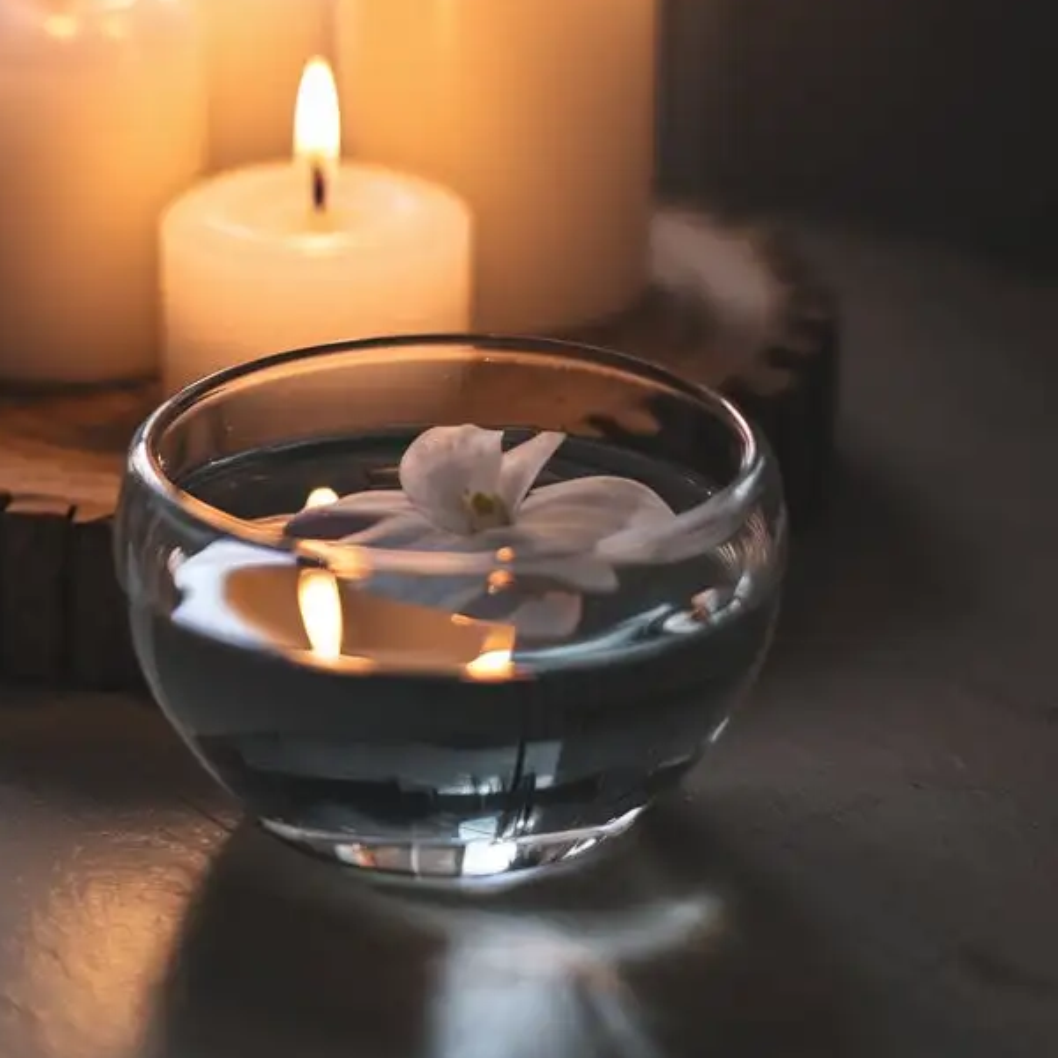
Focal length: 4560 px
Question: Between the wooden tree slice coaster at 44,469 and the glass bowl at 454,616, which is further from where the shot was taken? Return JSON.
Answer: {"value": "wooden tree slice coaster"}

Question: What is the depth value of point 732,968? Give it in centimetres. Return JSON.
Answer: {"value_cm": 91.1}

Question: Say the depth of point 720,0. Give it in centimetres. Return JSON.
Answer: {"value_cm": 151.8}

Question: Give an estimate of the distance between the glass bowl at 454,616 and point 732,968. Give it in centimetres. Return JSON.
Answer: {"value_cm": 9.4}

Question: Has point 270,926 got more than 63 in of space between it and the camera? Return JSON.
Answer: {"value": false}

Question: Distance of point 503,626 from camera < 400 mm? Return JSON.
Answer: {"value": false}

